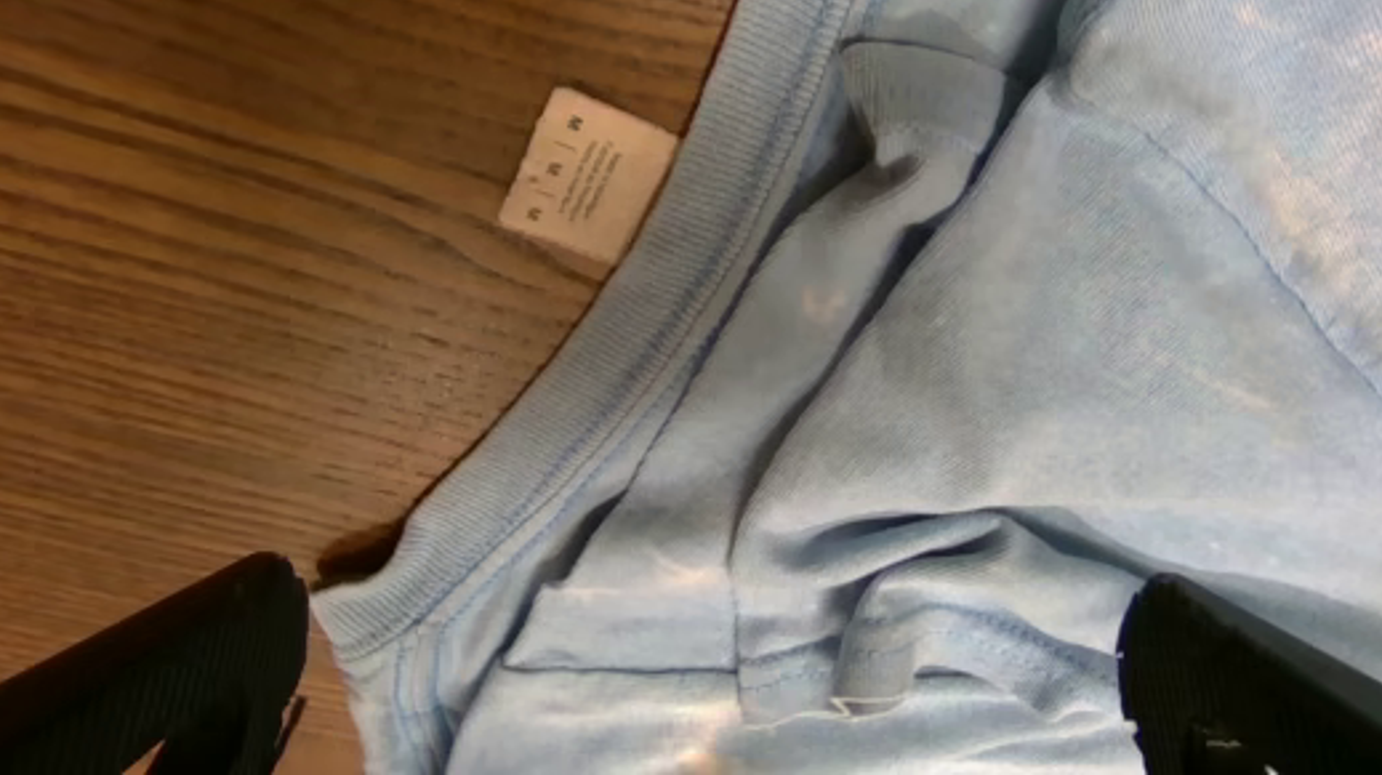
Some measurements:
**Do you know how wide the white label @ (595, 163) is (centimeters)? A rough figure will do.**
2 cm.

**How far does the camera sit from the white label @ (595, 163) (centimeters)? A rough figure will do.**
15 cm.

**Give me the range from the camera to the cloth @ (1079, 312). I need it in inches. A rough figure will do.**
6 in.

